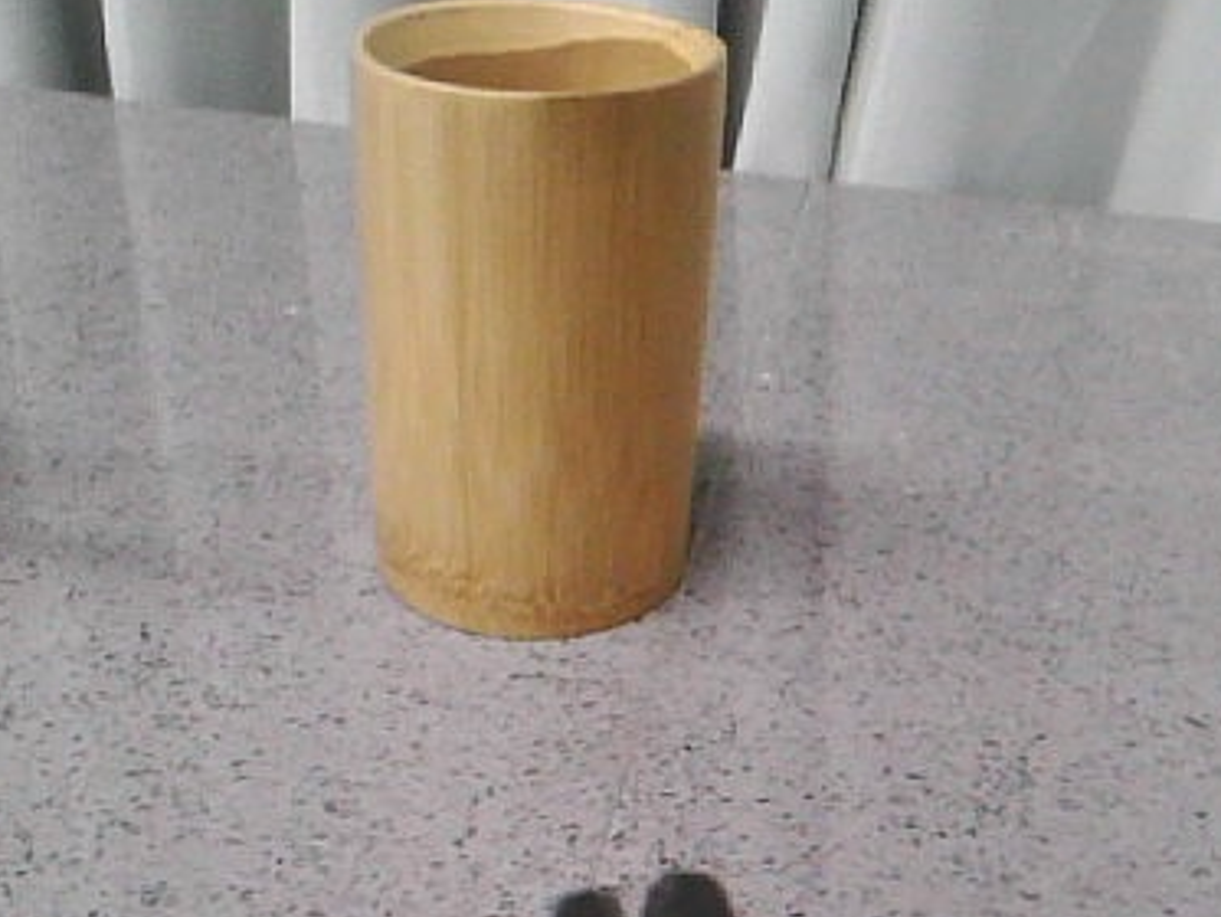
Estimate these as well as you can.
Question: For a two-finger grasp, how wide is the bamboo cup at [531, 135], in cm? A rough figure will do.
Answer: 8

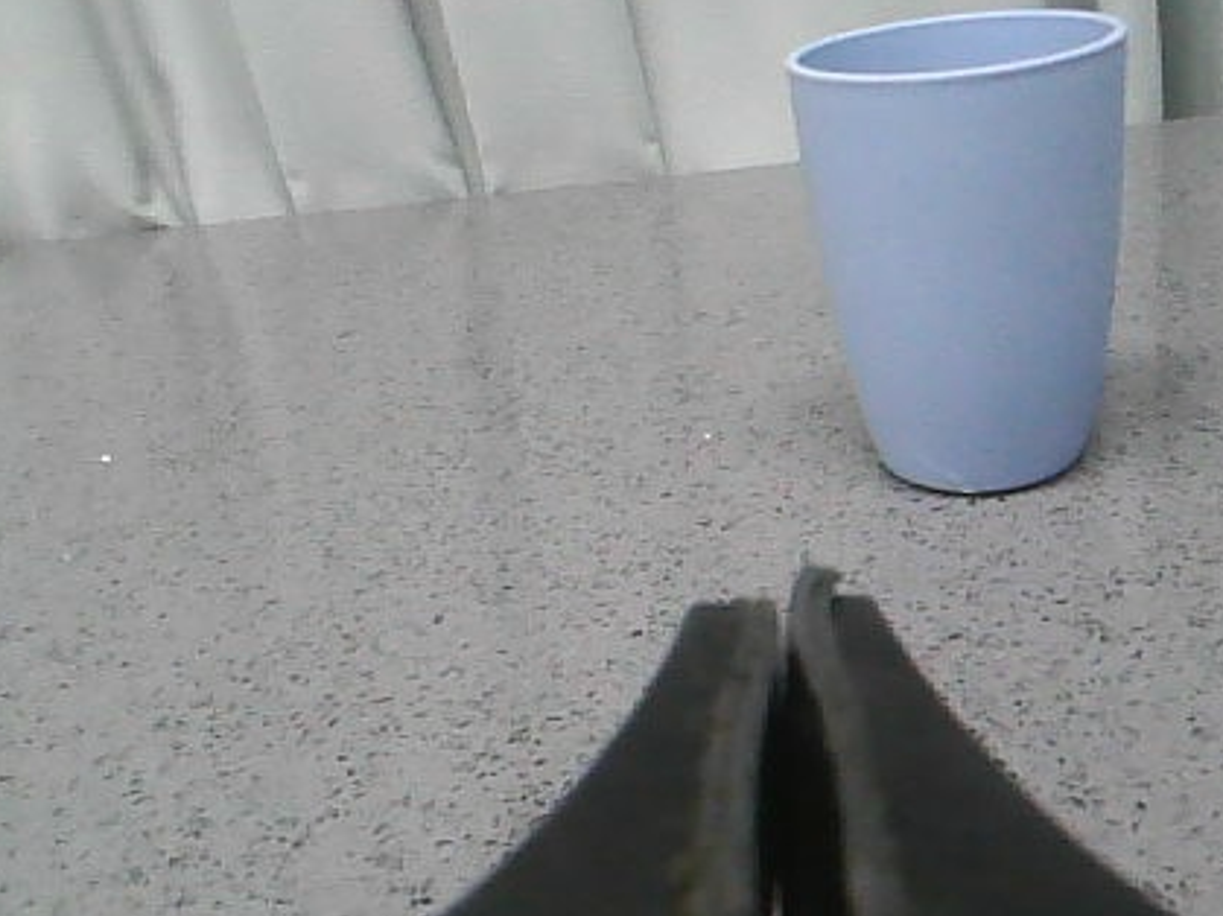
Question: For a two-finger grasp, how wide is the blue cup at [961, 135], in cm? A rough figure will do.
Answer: 7

